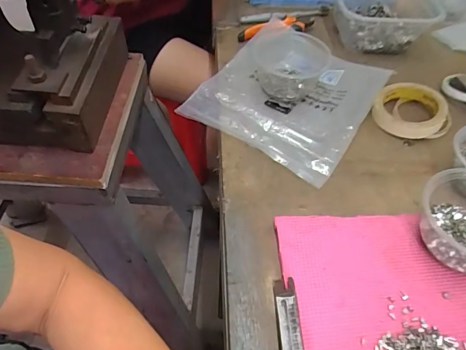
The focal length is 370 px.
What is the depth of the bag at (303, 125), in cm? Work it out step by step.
Edge pixels: (200, 84), (340, 159)
Physical span: about 24.3 cm
Span in pixels = sqrt((340 - 200)^2 + (159 - 84)^2) = 159 px
Depth = focal length * physical span / span in pixels = 370 * 24.3 / 159 = 56.5 cm
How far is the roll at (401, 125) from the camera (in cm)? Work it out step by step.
Edge pixels: (371, 110), (448, 110)
Physical span: about 11.4 cm
Span in pixels = 448 - 371 = 77 px
Depth = focal length * physical span / span in pixels = 370 * 11.4 / 77 = 54.8 cm
